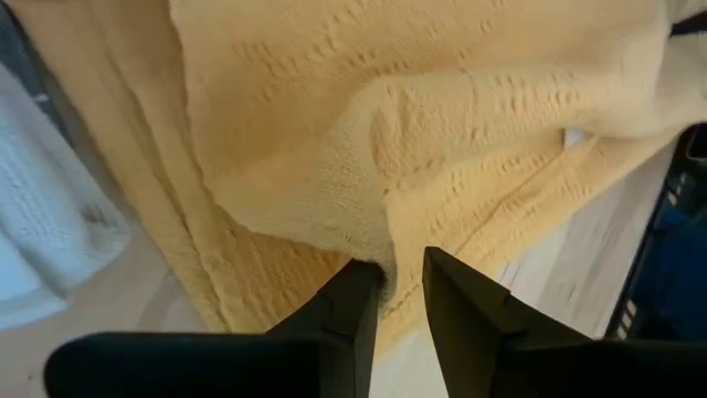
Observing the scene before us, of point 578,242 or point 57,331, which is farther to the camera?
point 578,242

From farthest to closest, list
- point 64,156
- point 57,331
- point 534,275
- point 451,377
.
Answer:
point 534,275, point 57,331, point 64,156, point 451,377

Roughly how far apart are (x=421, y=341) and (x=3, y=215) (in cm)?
18.7

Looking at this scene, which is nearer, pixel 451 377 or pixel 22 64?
pixel 451 377

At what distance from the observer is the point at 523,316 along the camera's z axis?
6.3 cm

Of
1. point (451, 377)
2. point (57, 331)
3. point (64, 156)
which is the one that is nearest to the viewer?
point (451, 377)

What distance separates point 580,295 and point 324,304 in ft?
0.919

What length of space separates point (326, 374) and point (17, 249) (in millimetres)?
100

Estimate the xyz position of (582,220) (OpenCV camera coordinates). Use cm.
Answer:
(17.1, 1.4, 26.8)

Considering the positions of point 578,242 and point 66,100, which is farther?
point 578,242

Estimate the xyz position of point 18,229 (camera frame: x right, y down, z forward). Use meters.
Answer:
(-0.086, 0.007, 0.090)

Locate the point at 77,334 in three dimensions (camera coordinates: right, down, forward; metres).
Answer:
(-0.102, 0.048, 0.129)

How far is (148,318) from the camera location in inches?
5.48

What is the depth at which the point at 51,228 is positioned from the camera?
0.308ft

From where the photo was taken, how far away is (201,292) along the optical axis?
141 mm

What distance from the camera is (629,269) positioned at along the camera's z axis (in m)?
0.305

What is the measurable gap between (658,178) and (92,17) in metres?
0.409

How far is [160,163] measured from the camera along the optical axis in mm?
128

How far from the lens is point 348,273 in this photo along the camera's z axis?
8.4 cm

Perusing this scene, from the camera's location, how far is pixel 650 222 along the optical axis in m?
0.314

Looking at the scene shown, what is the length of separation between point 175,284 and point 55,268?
0.048 meters

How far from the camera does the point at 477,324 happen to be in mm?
64

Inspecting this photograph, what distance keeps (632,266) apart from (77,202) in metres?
0.384
